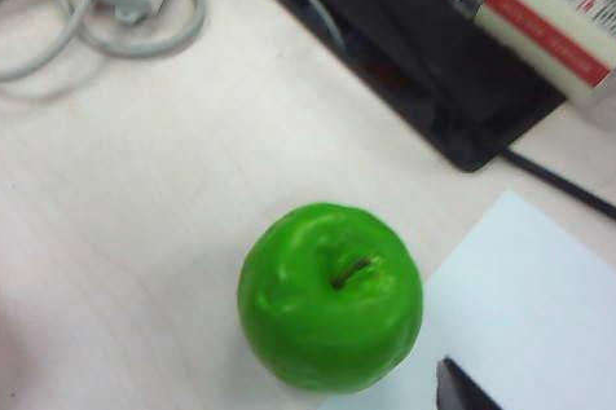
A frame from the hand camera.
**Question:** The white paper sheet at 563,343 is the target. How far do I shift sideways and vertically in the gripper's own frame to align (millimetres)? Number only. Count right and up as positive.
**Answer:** [158, -163]

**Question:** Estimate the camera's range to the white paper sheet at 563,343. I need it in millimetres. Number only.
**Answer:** 299

